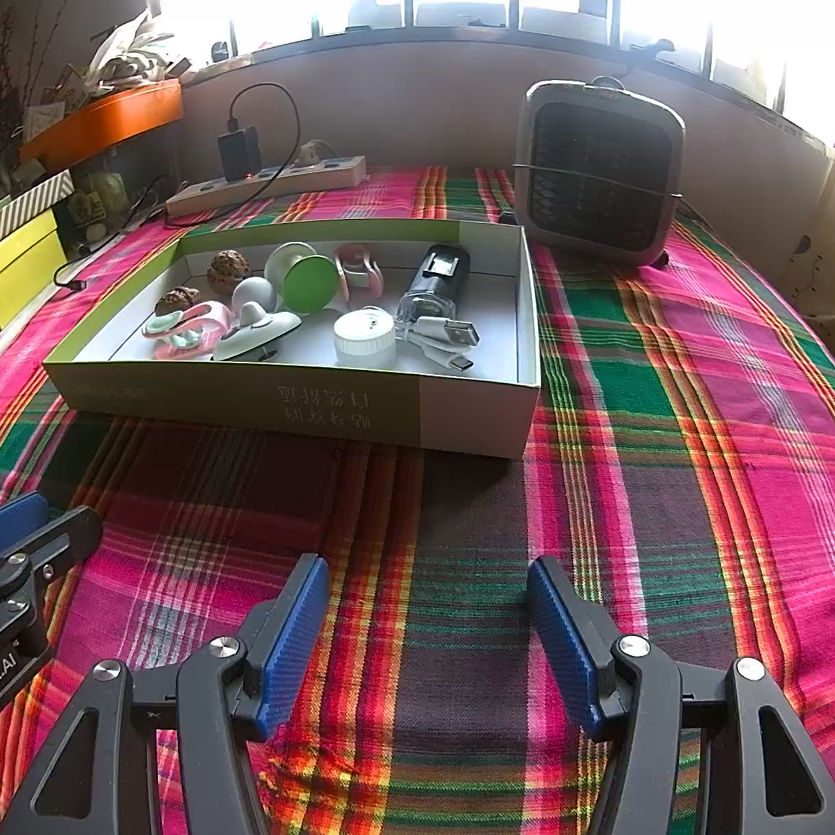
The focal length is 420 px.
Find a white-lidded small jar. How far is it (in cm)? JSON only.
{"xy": [364, 338], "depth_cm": 16.7}
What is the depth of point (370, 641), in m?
0.112
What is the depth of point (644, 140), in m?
0.183
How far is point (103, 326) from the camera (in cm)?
18.7
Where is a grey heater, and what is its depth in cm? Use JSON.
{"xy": [600, 149], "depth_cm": 20.0}
